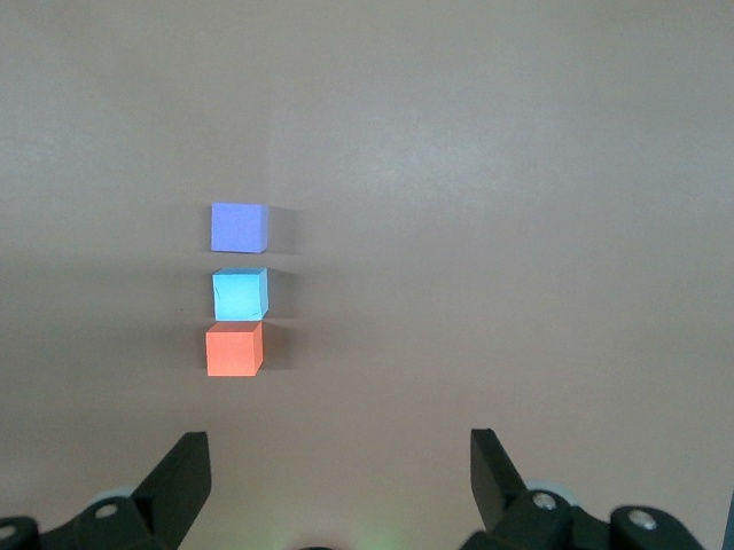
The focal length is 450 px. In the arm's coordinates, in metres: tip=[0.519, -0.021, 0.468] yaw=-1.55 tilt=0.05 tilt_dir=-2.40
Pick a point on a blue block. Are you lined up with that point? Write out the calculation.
Blue block: at (241, 287)
Spot straight below the gripper: (349, 269)
Offset right in the image: about -0.136 m
Offset up in the image: about -0.012 m
Image right, in the arm's axes = (cos(yaw), sin(yaw)) = (cos(-1.55), sin(-1.55)) = (0.021, -1.000)
Image up, in the arm's axes = (-sin(yaw), cos(yaw)) = (1.000, 0.021)
Move = offset right * image right + offset up * image up = -0.136 * (0.021, -1.000) + (-0.012) * (1.000, 0.021) = (-0.015, 0.136) m
Target = tip + move = (0.519, -0.021) + (-0.015, 0.136) = (0.504, 0.115) m
Length of the move = sqrt((-0.015)^2 + 0.136^2) = 0.137 m
Lined up (within 0.02 m)? 0.137 >= 0.02, so no
